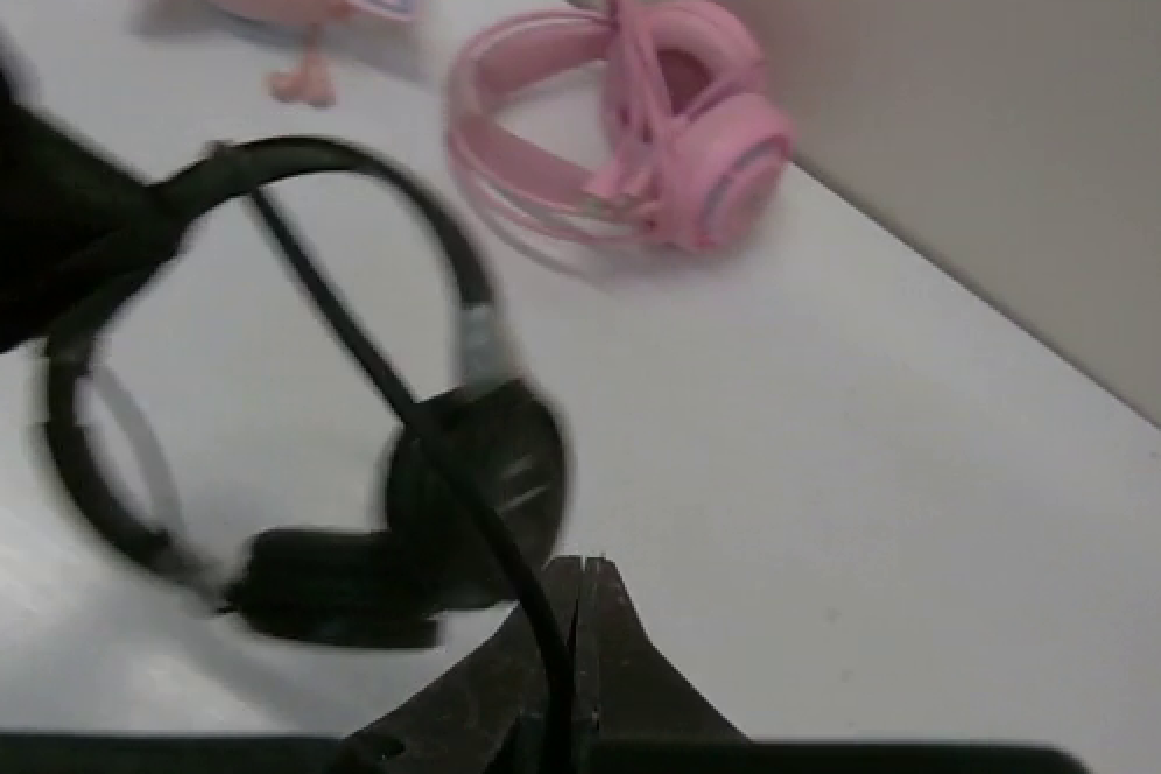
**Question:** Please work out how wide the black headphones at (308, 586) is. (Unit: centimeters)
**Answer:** The physical width of the black headphones at (308, 586) comes out to 15.2 cm.

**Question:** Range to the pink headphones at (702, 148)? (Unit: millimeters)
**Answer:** The range from the camera to the pink headphones at (702, 148) is 542 mm.

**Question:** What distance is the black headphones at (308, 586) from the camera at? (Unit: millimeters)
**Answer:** The black headphones at (308, 586) lies at roughly 291 mm from the camera.

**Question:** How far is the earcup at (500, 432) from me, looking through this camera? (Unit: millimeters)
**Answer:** The estimated depth of the earcup at (500, 432) from the camera is 280 mm.

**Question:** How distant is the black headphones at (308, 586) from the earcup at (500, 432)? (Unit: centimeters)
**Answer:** The distance of the earcup at (500, 432) from the black headphones at (308, 586) is about 8.0 cm.

